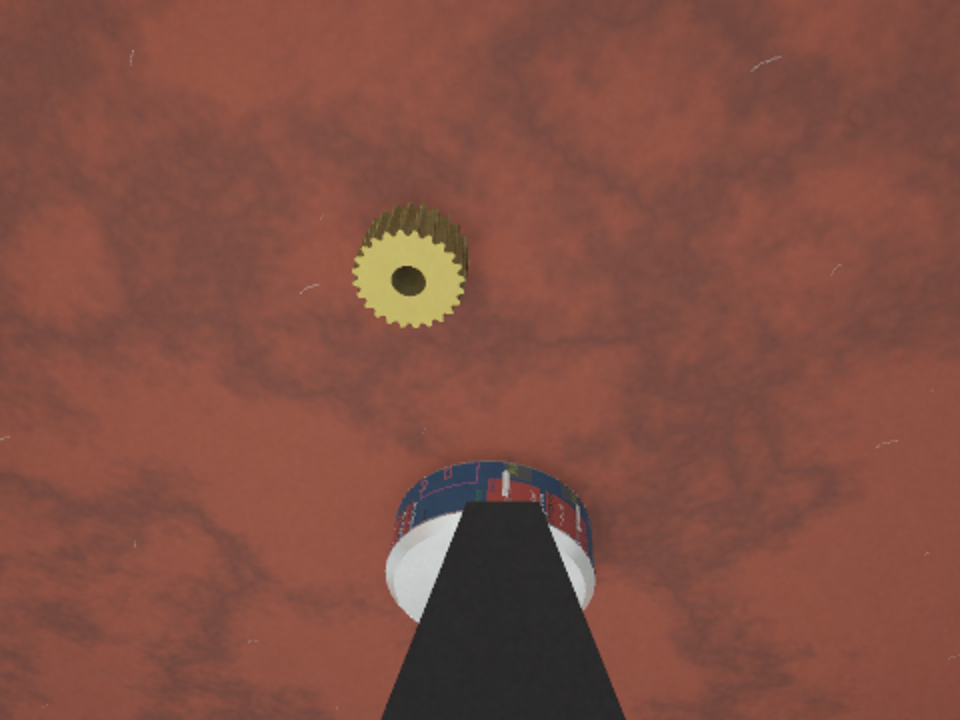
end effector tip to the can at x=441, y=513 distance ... 6 inches
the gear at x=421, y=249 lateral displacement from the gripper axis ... left: 1 inch
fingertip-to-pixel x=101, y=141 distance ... 7 inches
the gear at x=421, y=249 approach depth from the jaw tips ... 5 inches
